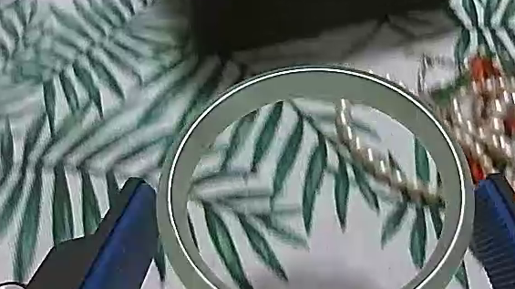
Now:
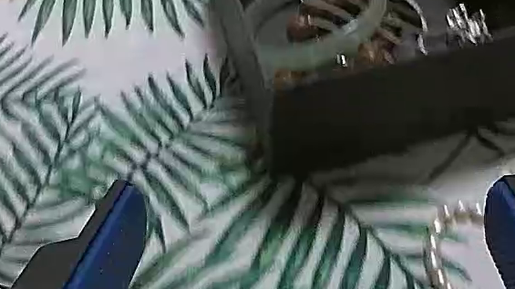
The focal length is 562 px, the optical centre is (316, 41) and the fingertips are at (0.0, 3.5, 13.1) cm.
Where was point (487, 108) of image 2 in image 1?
out of view
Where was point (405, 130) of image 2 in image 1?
[321, 16]
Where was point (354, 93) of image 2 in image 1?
out of view
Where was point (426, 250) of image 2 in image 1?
[337, 112]
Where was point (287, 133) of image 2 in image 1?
[207, 3]
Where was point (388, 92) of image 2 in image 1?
out of view
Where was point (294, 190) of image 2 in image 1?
[219, 66]
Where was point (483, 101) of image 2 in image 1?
out of view
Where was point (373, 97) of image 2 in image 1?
out of view
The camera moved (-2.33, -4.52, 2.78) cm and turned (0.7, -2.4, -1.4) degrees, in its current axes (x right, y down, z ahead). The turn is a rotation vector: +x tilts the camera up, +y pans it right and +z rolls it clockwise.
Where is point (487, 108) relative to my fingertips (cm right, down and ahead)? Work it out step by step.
In image 1: out of view, so can't triangulate
Estimated depth: about 22.9 cm
Right of the camera: about 7.2 cm
Down from the camera: about 2.8 cm
Offset = (right, down, depth) - fingertips = (7.2, 2.8, 22.9) - (0.0, 3.5, 13.1) = (7.2, -0.7, 9.8) cm
Between the fingers? no
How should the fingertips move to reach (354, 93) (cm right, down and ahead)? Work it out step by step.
In image 1: out of view, so can't triangulate
Estimated depth: about 19.0 cm
Right of the camera = (x - centre x) * depth / focal length = (354 - 316) * 19.0 / 562 = 1.3 cm
Down from the camera = (y - centre y) * depth / focal length = (93 - 41) * 19.0 / 562 = 1.8 cm
Offset = (right, down, depth) - fingertips = (1.3, 1.8, 19.0) - (0.0, 3.5, 13.1) = (1.3, -1.7, 5.9) cm
Between the fingers? no
